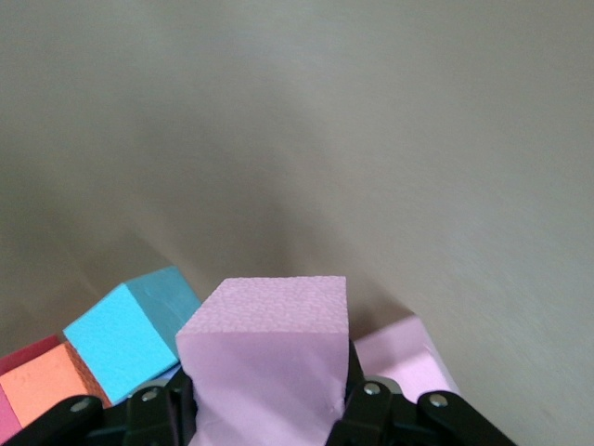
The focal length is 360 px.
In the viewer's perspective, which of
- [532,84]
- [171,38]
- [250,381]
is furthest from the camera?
[171,38]

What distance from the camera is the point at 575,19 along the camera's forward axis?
0.221m

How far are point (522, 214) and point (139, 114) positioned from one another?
28.7cm

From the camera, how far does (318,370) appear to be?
4.69 inches

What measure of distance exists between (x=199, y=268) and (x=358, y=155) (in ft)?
0.487

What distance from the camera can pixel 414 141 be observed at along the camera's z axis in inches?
9.61

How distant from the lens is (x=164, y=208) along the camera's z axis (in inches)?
11.11

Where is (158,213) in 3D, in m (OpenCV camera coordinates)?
(-0.112, -0.009, 0.283)

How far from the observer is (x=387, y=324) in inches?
10.09

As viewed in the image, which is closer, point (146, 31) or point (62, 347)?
point (62, 347)

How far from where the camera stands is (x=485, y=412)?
24.8 cm

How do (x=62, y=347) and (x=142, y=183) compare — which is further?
(x=142, y=183)

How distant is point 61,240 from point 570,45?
400 mm

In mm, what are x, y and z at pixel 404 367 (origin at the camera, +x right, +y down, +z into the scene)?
(62, 84, 211)

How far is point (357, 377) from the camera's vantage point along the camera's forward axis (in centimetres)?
12.3

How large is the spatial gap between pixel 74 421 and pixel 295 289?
90 mm

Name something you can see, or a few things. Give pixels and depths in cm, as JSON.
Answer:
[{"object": "pale purple cube", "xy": [269, 358], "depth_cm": 12.0}]

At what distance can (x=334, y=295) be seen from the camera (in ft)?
0.496
